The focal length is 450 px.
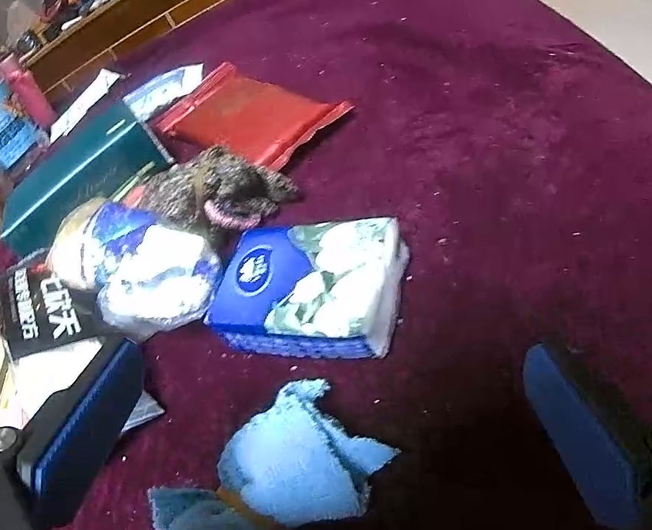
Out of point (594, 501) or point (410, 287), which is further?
point (410, 287)

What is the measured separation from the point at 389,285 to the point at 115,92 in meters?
0.553

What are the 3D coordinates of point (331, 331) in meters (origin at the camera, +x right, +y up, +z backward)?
(0.002, -0.024, -0.160)

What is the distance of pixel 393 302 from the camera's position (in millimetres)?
173

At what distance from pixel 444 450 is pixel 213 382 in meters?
0.105

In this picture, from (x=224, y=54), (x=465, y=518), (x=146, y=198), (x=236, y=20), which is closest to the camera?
(x=465, y=518)

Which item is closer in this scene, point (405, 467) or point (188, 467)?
point (405, 467)

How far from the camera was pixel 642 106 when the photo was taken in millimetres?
183

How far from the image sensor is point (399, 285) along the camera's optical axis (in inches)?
7.08

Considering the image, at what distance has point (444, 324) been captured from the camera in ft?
0.550

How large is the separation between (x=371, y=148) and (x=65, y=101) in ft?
2.053

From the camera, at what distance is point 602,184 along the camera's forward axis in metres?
0.171

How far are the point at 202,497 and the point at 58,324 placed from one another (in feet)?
0.370

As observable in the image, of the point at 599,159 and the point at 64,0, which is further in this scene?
the point at 64,0

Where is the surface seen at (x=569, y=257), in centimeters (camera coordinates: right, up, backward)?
(9.5, 0.1, -16.0)

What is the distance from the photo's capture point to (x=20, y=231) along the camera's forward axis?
28.8cm

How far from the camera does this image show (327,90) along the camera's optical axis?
318 mm

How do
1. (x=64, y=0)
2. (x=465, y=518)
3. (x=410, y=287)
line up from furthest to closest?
(x=64, y=0) > (x=410, y=287) > (x=465, y=518)

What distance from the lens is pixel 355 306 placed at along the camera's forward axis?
0.524 feet

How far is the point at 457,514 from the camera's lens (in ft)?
0.403

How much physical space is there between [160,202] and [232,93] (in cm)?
15.7

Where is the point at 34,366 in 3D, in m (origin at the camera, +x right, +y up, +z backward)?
(-0.133, -0.050, -0.174)

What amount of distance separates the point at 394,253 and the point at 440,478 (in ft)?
0.281
